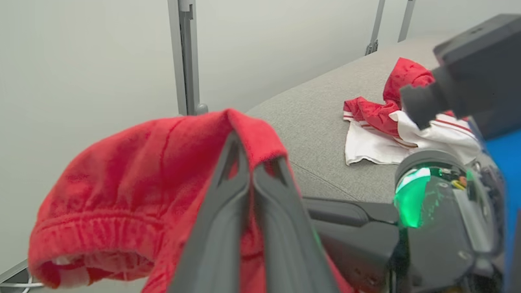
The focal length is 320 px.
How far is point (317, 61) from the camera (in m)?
1.245
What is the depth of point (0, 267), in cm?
57.7
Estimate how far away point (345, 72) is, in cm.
78.1
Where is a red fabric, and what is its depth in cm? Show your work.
Position in the image: (370, 113)
Edge pixels: (368, 124), (408, 60)
Size in pixels = √((408 − 368)² + (124 − 60)²) = 75 px
Real size ≈ 11.4 cm
Distance from the camera = focal length × real size / size in pixels = 320 × 11.4 / 75 = 48.6 cm
